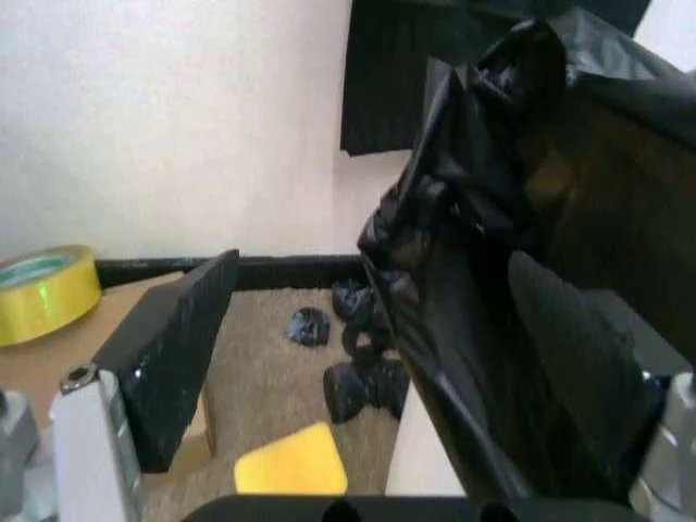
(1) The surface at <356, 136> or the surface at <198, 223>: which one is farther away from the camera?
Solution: the surface at <198, 223>
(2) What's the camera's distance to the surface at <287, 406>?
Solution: approx. 45.6 cm
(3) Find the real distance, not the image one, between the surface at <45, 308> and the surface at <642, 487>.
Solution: approx. 49.3 cm
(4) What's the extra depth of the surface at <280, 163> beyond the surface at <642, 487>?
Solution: approx. 37.8 cm
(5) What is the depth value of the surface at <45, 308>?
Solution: approx. 37.6 cm
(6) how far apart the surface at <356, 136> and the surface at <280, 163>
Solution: approx. 11.9 cm
